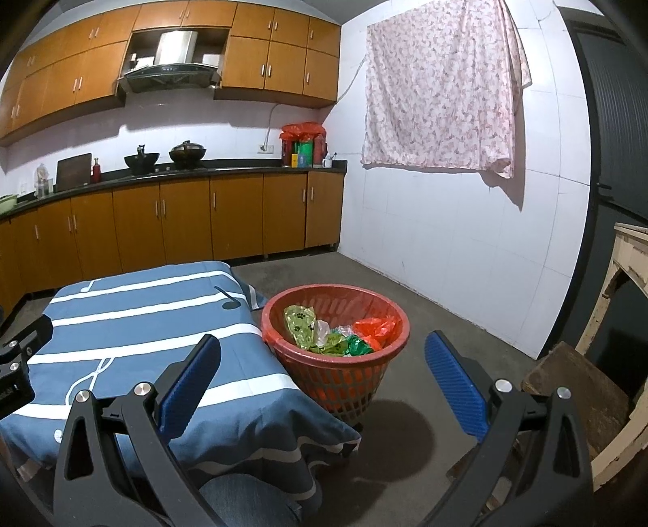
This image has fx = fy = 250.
How much more distant than the hanging cloth at 440,85 is the point at 387,114 in m? A rough figure will do. Return JSON. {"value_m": 0.4}
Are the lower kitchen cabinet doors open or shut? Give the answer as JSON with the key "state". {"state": "shut"}
Checking: how far is the point at 376,271 from the white wall at 454,243 in m? A rough figure will do. Return JSON. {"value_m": 0.8}
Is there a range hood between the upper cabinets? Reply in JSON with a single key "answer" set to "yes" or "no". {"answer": "yes"}
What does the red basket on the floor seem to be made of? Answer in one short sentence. The red basket seems to be made of plastic.
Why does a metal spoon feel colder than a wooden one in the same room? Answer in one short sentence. Metal conducts heat away from your hand faster than wood does.
What is the depth value of the white wall at 454,243 in m? A rough figure will do. Return JSON. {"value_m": 1.4}
